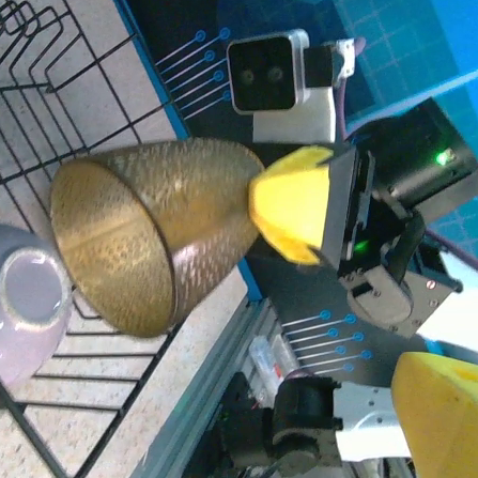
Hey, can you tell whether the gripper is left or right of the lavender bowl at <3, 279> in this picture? right
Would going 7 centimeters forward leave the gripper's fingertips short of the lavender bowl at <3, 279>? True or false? true
